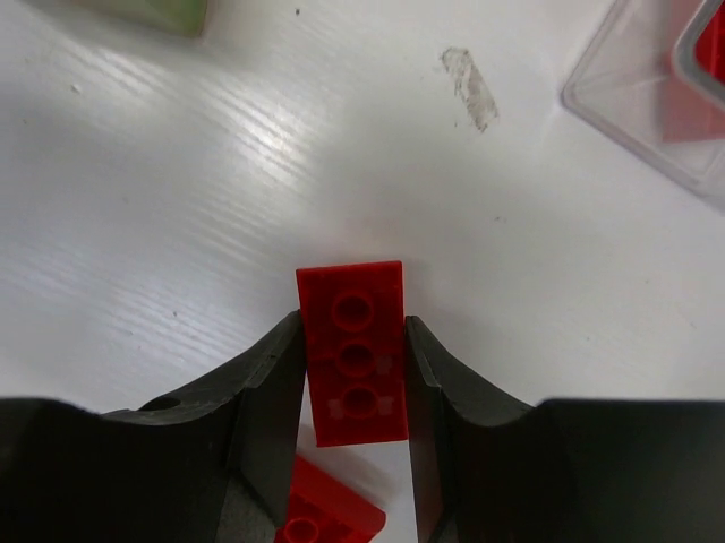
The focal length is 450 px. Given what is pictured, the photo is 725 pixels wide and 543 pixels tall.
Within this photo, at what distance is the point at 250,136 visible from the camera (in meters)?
0.156

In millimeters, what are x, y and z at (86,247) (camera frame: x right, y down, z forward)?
(-104, -8, 161)

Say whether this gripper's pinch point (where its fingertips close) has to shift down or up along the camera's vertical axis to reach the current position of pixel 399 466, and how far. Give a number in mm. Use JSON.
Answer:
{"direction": "down", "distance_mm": 66}

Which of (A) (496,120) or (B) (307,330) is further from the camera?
(A) (496,120)

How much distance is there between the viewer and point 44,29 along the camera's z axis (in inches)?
5.68

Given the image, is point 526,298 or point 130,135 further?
point 526,298

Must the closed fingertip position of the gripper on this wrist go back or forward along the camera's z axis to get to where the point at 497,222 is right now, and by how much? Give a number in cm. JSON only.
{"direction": "forward", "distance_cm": 2.0}

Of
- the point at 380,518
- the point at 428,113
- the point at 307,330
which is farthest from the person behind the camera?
the point at 380,518

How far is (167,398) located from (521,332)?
0.460 ft

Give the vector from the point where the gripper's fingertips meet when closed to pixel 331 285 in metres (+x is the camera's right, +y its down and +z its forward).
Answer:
(-0.006, -0.014, -0.016)

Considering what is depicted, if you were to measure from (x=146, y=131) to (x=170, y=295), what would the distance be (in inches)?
2.34

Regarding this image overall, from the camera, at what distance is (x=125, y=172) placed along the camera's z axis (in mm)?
156

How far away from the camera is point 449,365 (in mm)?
98

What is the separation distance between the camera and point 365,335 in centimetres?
13.8

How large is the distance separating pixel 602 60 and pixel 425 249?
9.3 centimetres

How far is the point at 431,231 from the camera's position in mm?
168

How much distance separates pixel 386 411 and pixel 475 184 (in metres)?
0.087

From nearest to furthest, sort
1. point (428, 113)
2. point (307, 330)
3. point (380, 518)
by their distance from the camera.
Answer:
point (307, 330), point (428, 113), point (380, 518)

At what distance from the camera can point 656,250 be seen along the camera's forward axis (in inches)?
6.93

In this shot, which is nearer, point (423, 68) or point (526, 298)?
point (423, 68)

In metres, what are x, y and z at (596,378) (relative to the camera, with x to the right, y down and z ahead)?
(0.095, 0.047, 0.187)

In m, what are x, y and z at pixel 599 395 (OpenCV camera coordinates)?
(0.097, 0.055, 0.189)

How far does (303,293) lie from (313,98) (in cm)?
7.0

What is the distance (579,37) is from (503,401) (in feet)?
0.462

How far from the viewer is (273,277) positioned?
168 mm

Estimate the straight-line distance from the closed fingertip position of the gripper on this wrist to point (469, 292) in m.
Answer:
0.052

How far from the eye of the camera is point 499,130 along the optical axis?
162 millimetres
